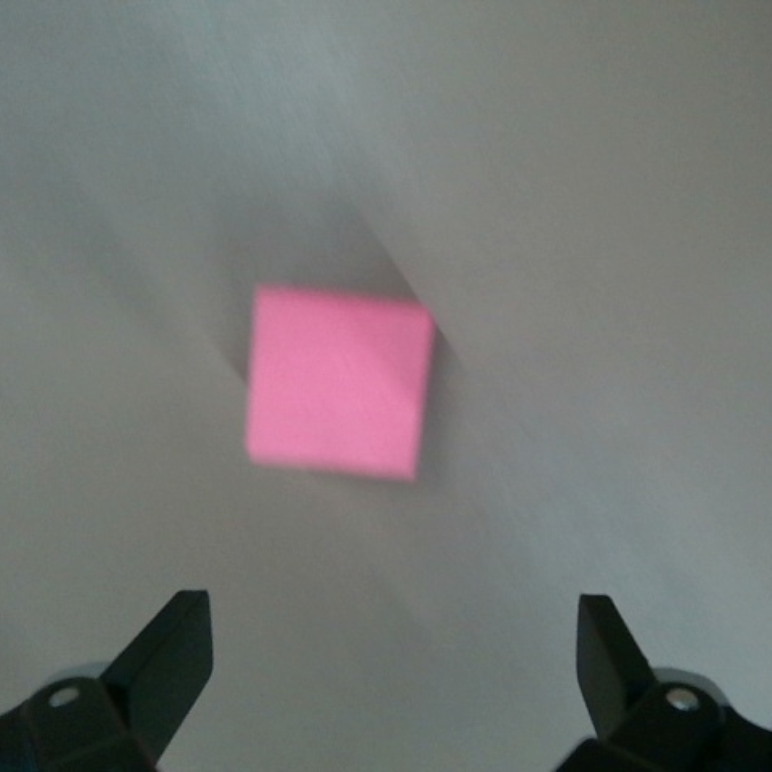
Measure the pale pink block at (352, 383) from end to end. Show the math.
Physical size ≈ 6.2 cm
Edge pixels: (249, 372), (425, 392)
Apparent size = √((425 - 249)² + (392 - 372)²) = 177 px
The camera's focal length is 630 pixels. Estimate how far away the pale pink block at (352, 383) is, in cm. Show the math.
Depth = focal length · physical size / apparent size = 630 · 6.2 / 177 = 22.1 cm
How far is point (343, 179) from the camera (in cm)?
26.1
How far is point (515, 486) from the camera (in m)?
0.29
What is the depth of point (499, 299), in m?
0.28
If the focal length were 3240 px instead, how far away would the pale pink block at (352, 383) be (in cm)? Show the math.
Depth = focal length · physical size / apparent size = 3240 · 6.2 / 177 = 113.5 cm
